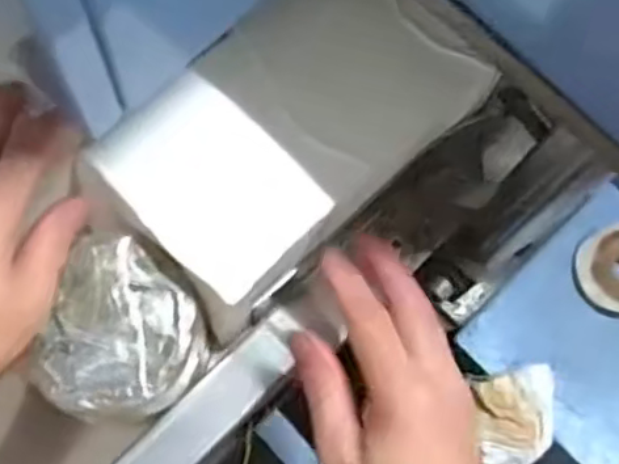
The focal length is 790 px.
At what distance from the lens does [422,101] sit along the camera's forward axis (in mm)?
481

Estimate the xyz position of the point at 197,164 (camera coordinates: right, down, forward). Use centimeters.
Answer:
(-5.9, -3.6, 41.4)

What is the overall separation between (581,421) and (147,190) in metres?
0.44

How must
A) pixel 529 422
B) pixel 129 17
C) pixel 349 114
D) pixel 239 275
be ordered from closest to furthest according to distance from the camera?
pixel 129 17 < pixel 239 275 < pixel 349 114 < pixel 529 422

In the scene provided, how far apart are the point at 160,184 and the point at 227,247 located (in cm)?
4.9

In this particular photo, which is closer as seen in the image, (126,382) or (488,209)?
(126,382)

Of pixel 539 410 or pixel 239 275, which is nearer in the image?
pixel 239 275

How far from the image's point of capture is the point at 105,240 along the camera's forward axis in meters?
0.41

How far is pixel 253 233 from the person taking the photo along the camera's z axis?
15.87 inches

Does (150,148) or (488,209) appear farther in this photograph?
(488,209)

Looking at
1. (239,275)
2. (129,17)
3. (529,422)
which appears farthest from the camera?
(529,422)

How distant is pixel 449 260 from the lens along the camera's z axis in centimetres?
53.5

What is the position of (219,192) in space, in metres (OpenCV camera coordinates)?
(-0.047, -0.021, 0.410)

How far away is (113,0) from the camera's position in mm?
273

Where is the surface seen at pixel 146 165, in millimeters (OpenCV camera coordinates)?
(-85, -35, 408)

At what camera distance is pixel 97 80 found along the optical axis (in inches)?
11.97

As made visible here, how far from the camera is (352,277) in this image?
1.279 feet

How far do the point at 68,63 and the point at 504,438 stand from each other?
1.525ft

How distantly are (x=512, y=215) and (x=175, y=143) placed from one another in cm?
22.8

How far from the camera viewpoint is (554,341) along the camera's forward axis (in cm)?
67.7

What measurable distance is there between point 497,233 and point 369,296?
169 millimetres

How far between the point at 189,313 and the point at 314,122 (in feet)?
0.47

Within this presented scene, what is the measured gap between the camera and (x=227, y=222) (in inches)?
15.91
